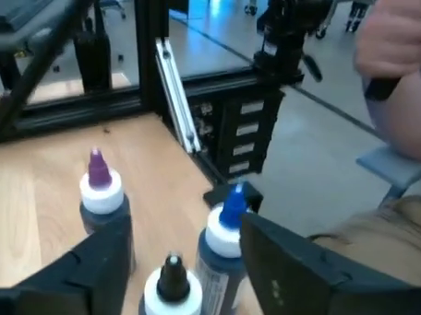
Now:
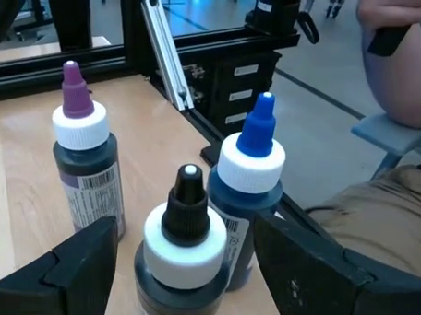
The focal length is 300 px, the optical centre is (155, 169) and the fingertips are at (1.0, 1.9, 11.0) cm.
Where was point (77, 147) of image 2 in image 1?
[97, 212]
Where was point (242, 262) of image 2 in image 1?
[226, 304]
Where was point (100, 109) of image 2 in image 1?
[116, 180]
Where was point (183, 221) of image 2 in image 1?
[170, 288]
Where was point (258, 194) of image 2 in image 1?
[232, 258]
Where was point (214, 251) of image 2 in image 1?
[193, 309]
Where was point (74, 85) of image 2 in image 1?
[98, 168]
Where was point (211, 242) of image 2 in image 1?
[191, 302]
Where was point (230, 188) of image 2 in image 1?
[213, 252]
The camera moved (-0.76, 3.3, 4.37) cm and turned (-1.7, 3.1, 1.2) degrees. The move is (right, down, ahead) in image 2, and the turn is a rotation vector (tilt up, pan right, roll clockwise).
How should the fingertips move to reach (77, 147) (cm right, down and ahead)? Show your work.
Same point in image 1: (97, 212)
Lens distortion: small
With the camera's turn undone = (97, 212) rotated by (1.7, -3.1, -1.2) degrees = (81, 205)
Parallax in y = 205 - 147 = 58 px
Pixels from centre = 205 - 169 = 36 px
Depth = (focal length * move down - pixels from centre * move ahead) / parallax = (300 * 3.3 - 36 * 4.37) / 58 = (990 - 157.32) / 58 = 832.68 / 58 = 14.4 cm
Right of the camera = (x - centre x) * depth / focal length = (77 - 155) * 14.4 / 300 = -3.7 cm
Down from the camera = (y - centre y) * depth / focal length = (147 - 169) * 14.4 / 300 = -1.1 cm
From the fingertips = (right, down, depth) - fingertips = (-3.7, -1.1, 14.4) - (1.0, 1.9, 11.0) = (-4.7, -3.0, 3.4) cm
Would closing now pinch that exact spot? no
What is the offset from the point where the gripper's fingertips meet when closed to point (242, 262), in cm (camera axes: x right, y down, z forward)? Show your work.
Same point in image 1: (226, 304)
Lens distortion: small
With the camera's turn undone = (226, 304) rotated by (1.7, -3.1, -1.2) degrees = (211, 291)
Parallax in x = 211 - 242 = -31 px
Pixels from centre = 211 - 155 = 56 px
Depth = (focal length * move right - pixels from centre * move ahead) / parallax = (300 * (-0.76) - 56 * 4.37) / (-31) = (-228 - 244.72) / (-31) = -472.72 / (-31) = 15.2 cm
Right of the camera = (x - centre x) * depth / focal length = (242 - 155) * 15.2 / 300 = 4.4 cm
Down from the camera = (y - centre y) * depth / focal length = (262 - 169) * 15.2 / 300 = 4.7 cm
From the fingertips = (right, down, depth) - fingertips = (4.4, 4.7, 15.2) - (1.0, 1.9, 11.0) = (3.4, 2.8, 4.2) cm
Would closing now pinch that exact spot? no
